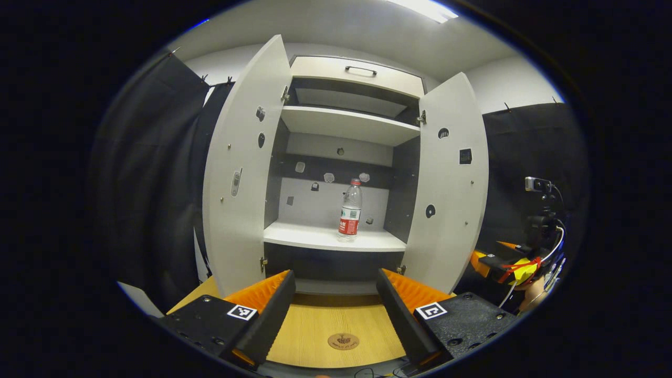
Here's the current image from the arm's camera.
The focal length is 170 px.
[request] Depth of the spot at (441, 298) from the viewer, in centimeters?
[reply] 7.4
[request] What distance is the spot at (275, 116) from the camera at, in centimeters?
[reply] 41.3
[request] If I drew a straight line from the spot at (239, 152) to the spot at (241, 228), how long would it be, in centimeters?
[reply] 17.3
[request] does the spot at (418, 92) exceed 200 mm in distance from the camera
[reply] Yes.
